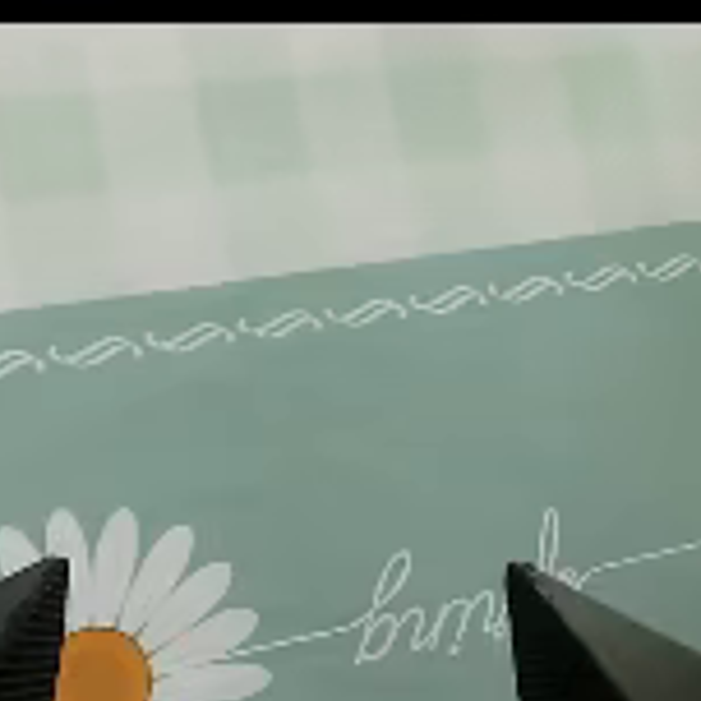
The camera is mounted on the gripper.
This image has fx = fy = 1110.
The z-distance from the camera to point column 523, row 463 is 43.7 cm.
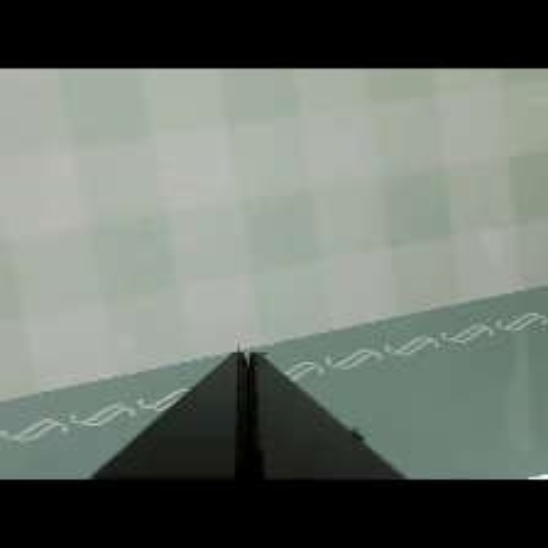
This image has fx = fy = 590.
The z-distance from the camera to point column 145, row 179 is 30.2 cm.
